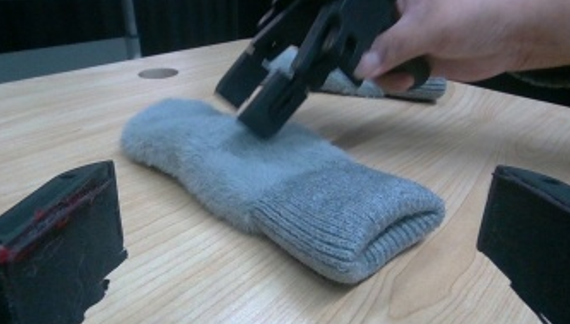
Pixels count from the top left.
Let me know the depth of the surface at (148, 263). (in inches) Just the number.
7.1
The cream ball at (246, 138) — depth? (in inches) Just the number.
cream ball not visible
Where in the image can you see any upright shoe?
upright shoe not visible
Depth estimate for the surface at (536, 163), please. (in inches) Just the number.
11.4
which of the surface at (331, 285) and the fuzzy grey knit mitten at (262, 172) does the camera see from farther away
fuzzy grey knit mitten at (262, 172)
